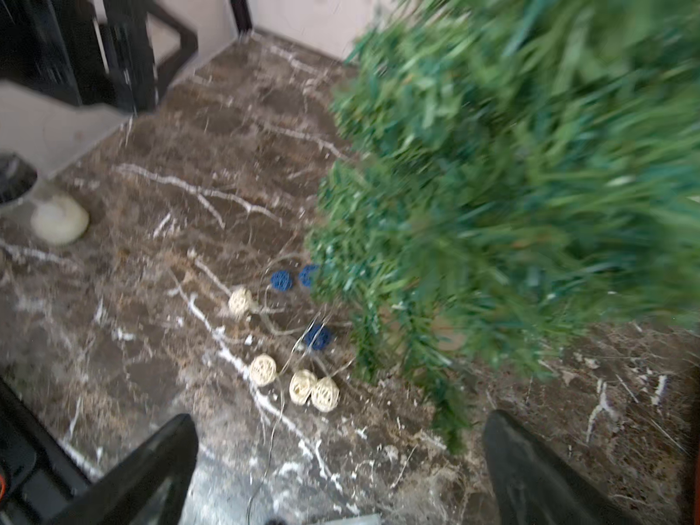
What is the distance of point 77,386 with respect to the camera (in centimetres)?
33.0

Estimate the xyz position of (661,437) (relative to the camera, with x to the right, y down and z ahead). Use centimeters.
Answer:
(33.1, 17.4, 32.6)

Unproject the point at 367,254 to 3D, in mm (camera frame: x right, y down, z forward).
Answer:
(9, -4, 159)

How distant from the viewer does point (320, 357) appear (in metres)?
0.35

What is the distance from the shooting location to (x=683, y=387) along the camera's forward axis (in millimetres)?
349

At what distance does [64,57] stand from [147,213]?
1.058 feet

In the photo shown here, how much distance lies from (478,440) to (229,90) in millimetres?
670

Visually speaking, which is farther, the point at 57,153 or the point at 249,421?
the point at 57,153

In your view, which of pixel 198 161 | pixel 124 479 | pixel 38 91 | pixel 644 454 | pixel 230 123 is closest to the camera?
pixel 124 479

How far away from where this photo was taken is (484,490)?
299 mm

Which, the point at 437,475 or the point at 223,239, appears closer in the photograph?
the point at 437,475

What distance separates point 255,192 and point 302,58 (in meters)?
0.34

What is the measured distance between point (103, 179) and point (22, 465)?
1.221 feet

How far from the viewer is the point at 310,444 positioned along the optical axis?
312 mm

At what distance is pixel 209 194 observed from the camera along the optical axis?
455mm

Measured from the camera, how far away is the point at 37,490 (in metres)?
0.29

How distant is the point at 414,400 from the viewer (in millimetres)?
333

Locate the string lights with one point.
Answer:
(263, 369)
